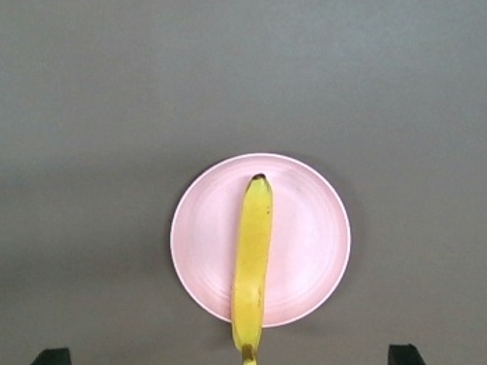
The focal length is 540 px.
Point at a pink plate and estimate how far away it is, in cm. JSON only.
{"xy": [310, 221], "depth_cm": 60.0}
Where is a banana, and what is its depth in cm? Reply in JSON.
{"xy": [255, 228], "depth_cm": 57.3}
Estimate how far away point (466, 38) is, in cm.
58.7
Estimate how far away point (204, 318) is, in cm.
62.5
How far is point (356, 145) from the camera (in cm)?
60.1
